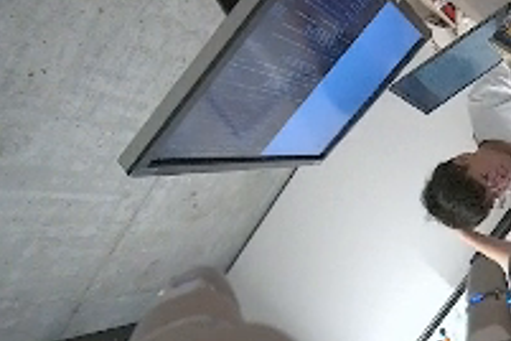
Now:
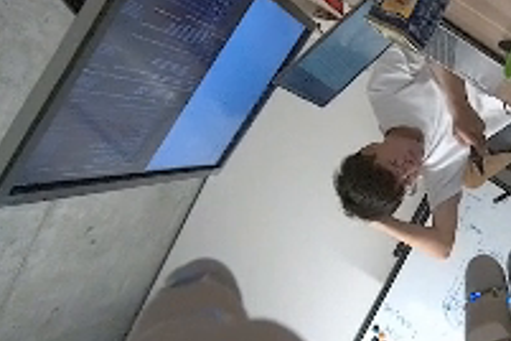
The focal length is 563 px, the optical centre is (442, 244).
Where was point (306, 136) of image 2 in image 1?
[405, 138]
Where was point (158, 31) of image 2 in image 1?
[294, 32]
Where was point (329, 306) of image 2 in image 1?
[399, 304]
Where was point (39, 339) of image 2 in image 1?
[136, 287]
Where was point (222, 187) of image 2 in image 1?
[316, 174]
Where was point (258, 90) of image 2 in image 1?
[368, 90]
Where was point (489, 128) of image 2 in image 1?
out of view
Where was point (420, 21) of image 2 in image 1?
out of view
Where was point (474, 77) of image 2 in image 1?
out of view
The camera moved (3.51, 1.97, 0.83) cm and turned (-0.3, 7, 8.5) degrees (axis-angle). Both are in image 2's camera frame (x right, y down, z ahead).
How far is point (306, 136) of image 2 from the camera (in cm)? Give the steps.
Match in image 1: (405, 138)
Lens distortion: small, but non-square pixels can throw off triangulation
Depth by eye ≈ 237.2 cm
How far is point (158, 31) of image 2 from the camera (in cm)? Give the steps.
Match in image 1: (294, 32)
Lens distortion: small, but non-square pixels can throw off triangulation
Depth by eye ≈ 69.2 cm
